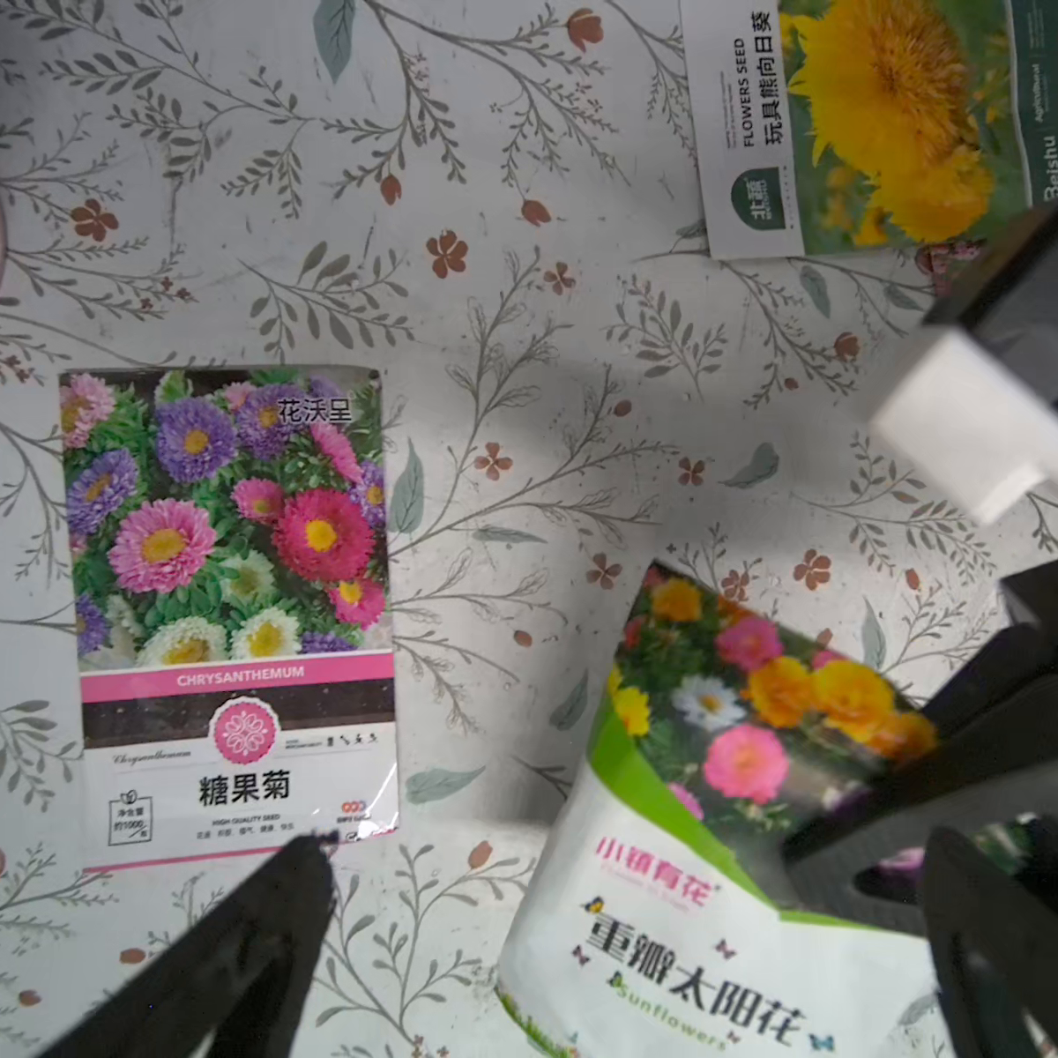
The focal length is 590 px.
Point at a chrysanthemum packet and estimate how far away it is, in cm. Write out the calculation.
Location: (221, 468)
Edge pixels: (218, 370), (245, 851)
Size in pixels = √((245 - 218)² + (851 - 370)²) = 482 px
Real size ≈ 17.4 cm
Distance = focal length × real size / size in pixels = 590 × 17.4 / 482 = 21.3 cm
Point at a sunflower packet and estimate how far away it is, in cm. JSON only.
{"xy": [891, 122], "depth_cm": 26.5}
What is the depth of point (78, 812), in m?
0.22
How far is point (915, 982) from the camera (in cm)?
15.0
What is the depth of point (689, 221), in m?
0.25
